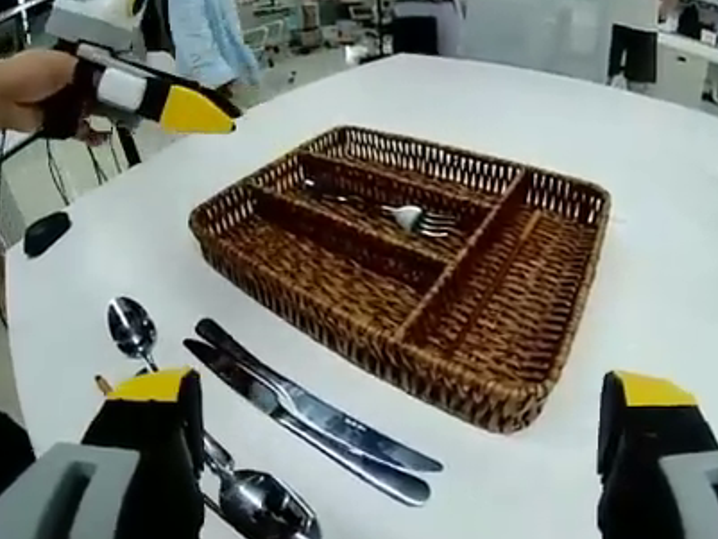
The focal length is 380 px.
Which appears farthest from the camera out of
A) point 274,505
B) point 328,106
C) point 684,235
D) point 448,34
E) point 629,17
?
point 448,34

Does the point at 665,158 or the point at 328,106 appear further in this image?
the point at 328,106

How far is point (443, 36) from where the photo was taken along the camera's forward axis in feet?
11.07

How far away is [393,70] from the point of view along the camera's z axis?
0.91 metres

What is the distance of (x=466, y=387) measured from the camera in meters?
0.20

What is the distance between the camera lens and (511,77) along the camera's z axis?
2.555 feet

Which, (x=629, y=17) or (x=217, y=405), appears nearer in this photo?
(x=217, y=405)

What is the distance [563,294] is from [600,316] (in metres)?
0.04

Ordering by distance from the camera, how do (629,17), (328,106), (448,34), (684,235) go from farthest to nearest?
(448,34) > (629,17) > (328,106) > (684,235)

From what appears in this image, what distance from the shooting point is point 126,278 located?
14.63 inches

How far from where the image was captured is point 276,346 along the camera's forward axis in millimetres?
294

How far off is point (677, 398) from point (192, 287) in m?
0.38

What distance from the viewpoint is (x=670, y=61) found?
153.8 cm

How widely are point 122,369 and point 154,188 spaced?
0.34 metres

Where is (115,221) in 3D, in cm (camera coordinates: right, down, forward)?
(-35.7, -5.4, 46.7)

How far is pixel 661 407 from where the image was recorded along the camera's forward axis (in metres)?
0.07

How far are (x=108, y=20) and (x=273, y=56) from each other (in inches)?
168.53

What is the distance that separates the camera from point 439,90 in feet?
2.39

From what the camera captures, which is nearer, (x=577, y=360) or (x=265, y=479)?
(x=265, y=479)

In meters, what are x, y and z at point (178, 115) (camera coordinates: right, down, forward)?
(-0.118, -0.092, 0.206)

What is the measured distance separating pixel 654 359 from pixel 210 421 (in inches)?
13.15

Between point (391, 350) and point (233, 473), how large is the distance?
0.13 m

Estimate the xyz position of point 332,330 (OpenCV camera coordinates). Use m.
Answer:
(-0.019, 0.043, 0.266)
